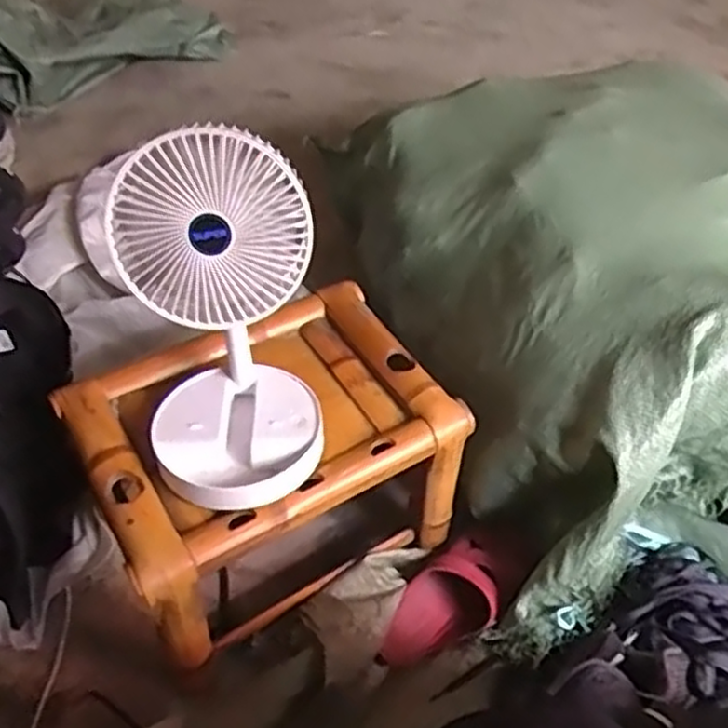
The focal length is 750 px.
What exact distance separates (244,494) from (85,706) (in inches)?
11.38

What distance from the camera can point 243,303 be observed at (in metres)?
0.64

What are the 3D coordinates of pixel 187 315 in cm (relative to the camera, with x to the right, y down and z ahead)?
(-14.8, -4.1, 62.4)

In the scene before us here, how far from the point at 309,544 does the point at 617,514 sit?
0.40 meters

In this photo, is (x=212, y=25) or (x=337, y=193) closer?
(x=337, y=193)

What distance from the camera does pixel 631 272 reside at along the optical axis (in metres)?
0.80

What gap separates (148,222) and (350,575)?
456mm

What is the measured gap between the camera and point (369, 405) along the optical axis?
2.618 feet

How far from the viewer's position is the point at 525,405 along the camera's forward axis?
784mm

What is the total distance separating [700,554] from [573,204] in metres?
0.43

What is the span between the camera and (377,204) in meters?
1.15

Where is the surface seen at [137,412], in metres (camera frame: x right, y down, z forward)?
(-0.236, 0.051, 0.776)

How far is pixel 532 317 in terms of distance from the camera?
2.665 ft

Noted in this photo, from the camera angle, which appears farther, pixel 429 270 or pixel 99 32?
pixel 99 32

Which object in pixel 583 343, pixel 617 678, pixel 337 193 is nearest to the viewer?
pixel 617 678

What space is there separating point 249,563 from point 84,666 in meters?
0.21

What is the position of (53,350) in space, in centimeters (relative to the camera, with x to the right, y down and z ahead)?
(-36.3, -1.6, 87.1)

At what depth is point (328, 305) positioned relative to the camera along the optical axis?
0.90 meters

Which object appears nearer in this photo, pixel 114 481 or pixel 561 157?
pixel 114 481

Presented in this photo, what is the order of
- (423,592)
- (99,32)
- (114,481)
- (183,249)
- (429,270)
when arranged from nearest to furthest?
(183,249)
(114,481)
(423,592)
(429,270)
(99,32)

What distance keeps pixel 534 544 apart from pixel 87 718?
1.668ft

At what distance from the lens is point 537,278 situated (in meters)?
0.84

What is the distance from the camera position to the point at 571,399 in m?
0.75
